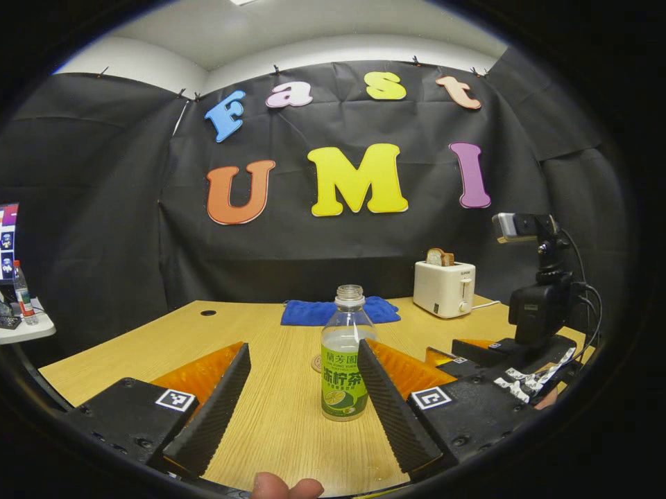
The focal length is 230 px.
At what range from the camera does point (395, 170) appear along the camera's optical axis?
74.9cm

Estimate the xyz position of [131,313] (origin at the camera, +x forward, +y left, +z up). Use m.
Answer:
(0.556, 0.768, -0.284)

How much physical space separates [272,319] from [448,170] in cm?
86.3

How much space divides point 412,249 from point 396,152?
1.354ft

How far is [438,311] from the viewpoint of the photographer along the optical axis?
0.539m

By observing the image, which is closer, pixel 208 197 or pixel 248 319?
pixel 248 319

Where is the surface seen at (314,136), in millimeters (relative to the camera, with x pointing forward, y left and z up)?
(765, 57, 502)

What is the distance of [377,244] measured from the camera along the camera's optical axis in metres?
0.750

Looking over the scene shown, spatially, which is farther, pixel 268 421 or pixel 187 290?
pixel 187 290

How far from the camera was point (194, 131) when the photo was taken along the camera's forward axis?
0.793 metres

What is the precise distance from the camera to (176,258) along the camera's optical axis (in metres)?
0.761

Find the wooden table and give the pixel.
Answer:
(275, 430)

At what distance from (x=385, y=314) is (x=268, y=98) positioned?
112.9 centimetres

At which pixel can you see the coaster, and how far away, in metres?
(316, 363), 0.351 metres

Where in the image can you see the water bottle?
[345, 354]

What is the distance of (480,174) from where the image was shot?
717 mm

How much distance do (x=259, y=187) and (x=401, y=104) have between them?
0.748 meters

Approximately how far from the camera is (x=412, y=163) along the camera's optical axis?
74.6cm

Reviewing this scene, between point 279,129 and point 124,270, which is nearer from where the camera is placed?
point 124,270

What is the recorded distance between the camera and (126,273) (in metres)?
0.564
